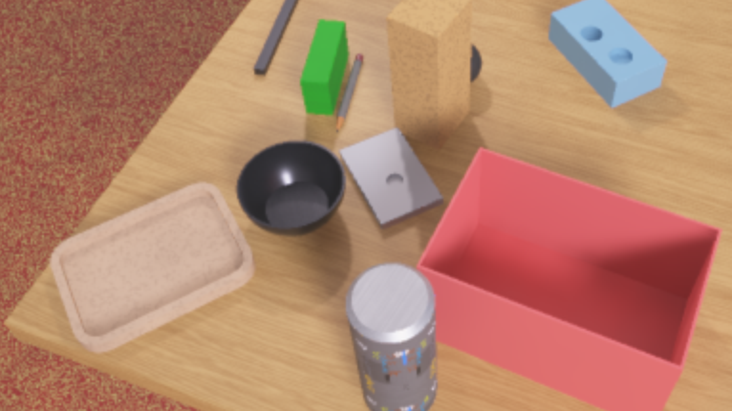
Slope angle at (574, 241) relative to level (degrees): 90 degrees
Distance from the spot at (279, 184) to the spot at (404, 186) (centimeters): 10.4 cm
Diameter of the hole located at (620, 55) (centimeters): 2.2 cm
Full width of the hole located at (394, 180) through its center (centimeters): 1.4 cm
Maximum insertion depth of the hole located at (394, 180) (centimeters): 0.5 cm
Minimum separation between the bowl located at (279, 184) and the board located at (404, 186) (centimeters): 2.0 cm
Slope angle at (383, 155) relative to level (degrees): 0 degrees
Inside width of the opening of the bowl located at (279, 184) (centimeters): 8.3 cm
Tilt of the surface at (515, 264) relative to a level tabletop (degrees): 0 degrees
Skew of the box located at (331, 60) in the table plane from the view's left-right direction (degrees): 80 degrees
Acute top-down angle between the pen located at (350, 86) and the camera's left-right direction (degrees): 78 degrees
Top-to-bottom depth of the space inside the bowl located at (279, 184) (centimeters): 3.3 cm
